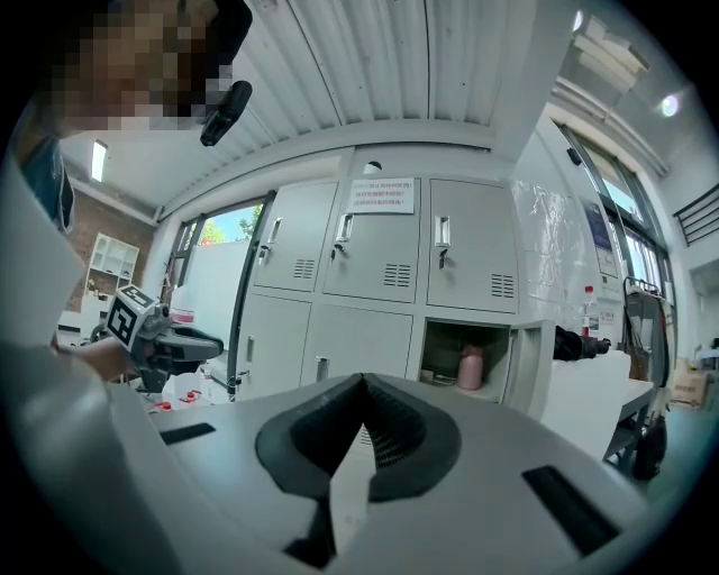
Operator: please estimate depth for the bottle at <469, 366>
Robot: About 46.2 cm
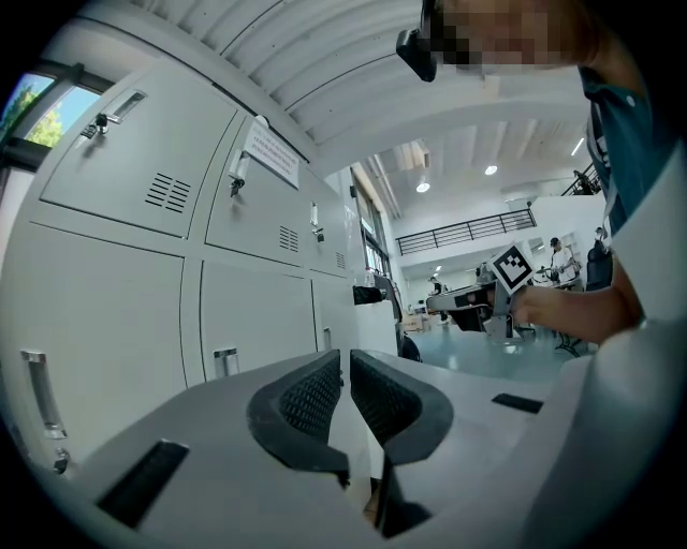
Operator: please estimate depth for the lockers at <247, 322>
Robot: About 27.8 cm
